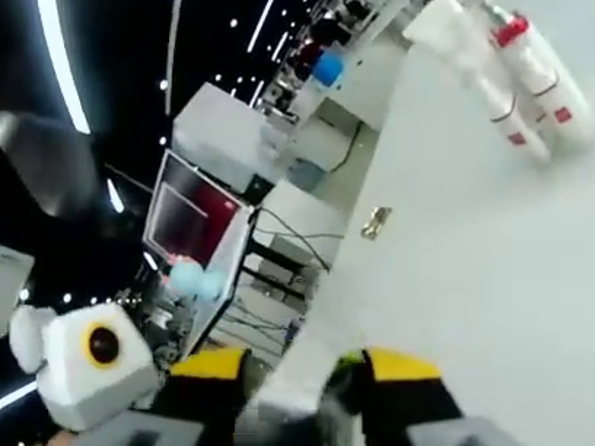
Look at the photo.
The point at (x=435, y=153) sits 0.45 meters from the camera.
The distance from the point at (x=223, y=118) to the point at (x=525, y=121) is 5.06 meters.
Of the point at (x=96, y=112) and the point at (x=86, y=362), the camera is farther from the point at (x=96, y=112).
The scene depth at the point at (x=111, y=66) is 2.50 meters.
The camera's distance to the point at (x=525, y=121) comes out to 0.20 meters.
